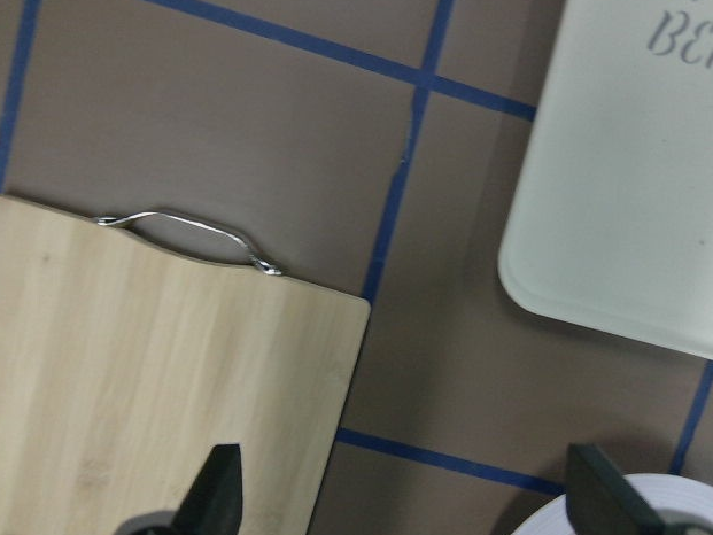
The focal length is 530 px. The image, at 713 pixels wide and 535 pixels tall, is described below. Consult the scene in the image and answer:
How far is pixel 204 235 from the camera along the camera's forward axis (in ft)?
1.118

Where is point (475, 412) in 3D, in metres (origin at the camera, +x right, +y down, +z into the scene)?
(0.081, 0.098, 0.360)

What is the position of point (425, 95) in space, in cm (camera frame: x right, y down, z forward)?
(4.4, -10.9, 34.0)

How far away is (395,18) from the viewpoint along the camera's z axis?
33.5 centimetres

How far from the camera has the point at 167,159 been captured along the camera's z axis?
1.100ft

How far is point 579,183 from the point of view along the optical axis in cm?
34.6

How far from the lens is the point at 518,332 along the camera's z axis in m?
0.356

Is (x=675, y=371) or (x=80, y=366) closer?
(x=80, y=366)

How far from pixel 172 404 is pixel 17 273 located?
0.125m

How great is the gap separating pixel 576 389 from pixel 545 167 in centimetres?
15.2

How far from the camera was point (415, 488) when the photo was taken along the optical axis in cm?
36.3

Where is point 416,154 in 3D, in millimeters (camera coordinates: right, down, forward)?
(38, -73, 343)

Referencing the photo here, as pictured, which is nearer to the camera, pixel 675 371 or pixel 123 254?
pixel 123 254

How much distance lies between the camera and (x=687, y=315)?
35.8cm

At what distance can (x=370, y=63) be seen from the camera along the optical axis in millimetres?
336

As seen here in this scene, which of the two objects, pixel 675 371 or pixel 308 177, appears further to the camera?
pixel 675 371

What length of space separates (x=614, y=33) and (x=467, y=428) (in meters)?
0.274

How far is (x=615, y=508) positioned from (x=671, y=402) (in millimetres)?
299

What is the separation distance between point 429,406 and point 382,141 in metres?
0.178

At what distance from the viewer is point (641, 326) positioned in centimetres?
35.6

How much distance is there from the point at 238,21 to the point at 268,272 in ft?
0.515
